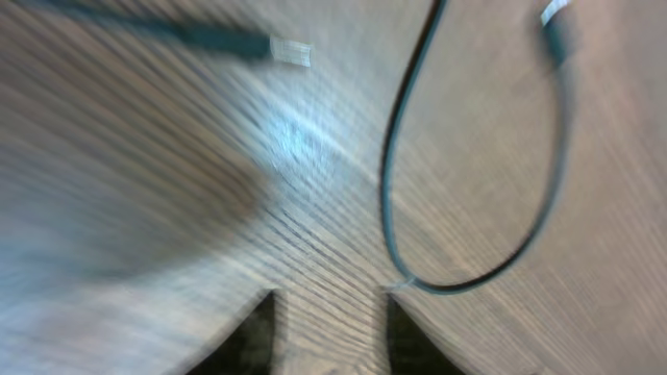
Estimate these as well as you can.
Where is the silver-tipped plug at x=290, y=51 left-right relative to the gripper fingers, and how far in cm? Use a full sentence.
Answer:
I need to move sideways to line up with the silver-tipped plug at x=290, y=51, and the move is 1.6 cm left.
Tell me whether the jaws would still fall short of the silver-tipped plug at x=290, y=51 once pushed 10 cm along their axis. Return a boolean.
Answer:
False
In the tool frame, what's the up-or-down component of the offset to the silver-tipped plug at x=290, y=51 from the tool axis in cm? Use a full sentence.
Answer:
In the gripper frame, the vertical correction needed to align with the silver-tipped plug at x=290, y=51 is 6.3 cm up.
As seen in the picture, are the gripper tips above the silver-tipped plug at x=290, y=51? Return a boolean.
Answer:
False.
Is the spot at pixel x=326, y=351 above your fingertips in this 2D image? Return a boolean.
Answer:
False.
